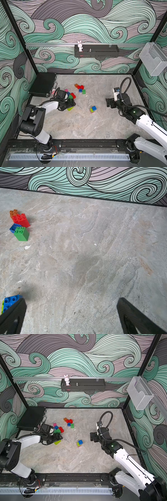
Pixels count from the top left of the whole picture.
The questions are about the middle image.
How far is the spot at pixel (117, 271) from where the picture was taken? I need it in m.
The depth is 0.322 m.
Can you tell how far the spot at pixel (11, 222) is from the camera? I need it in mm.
Estimated at 354 mm.
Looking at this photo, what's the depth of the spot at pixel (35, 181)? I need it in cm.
Roughly 47.4 cm.
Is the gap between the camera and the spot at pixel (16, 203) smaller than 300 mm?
no
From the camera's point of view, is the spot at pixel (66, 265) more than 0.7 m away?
no
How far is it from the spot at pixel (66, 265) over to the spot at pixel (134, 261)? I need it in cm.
Looks like 22.9 cm.
